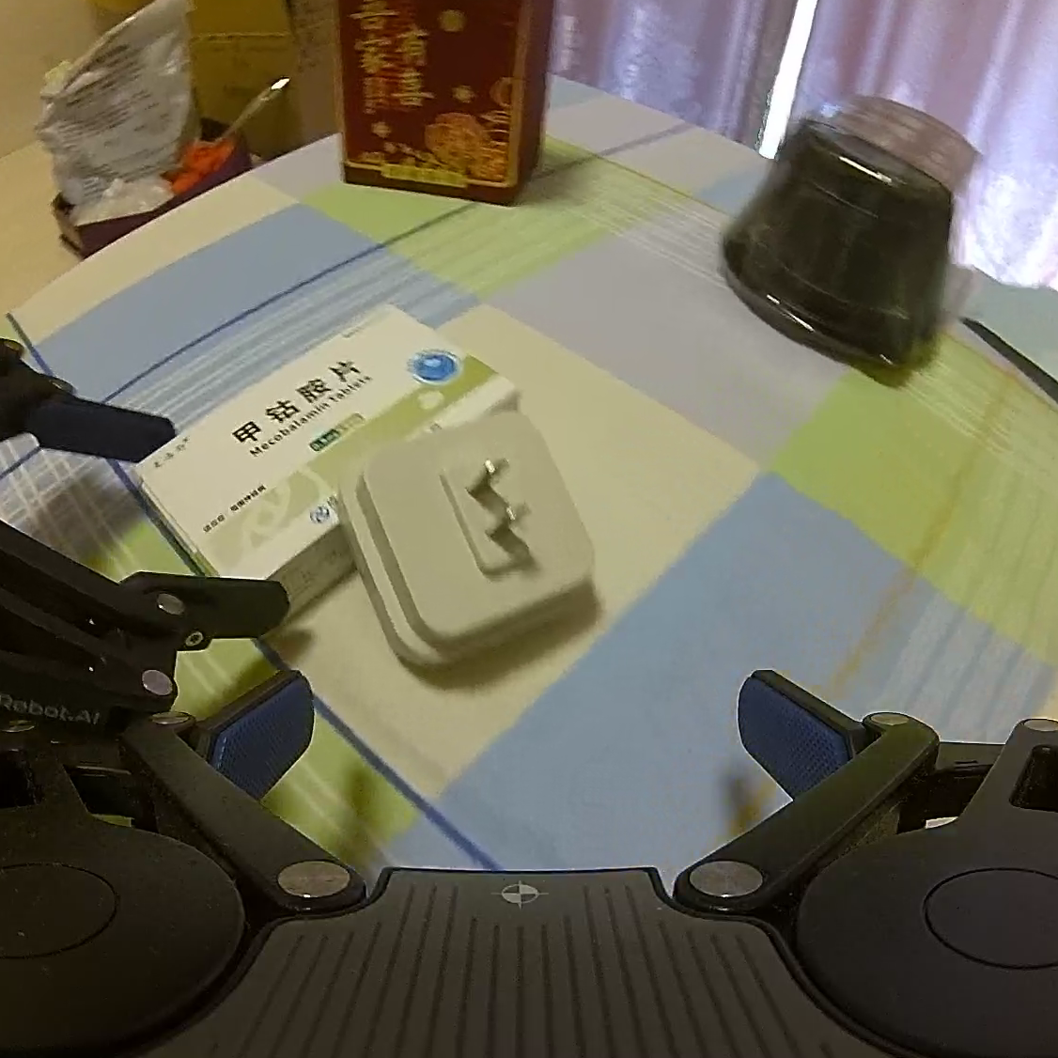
<question>Tell me the width of the white plug at pixel (471,542) in the real world.</question>
<answer>6.0 cm.</answer>
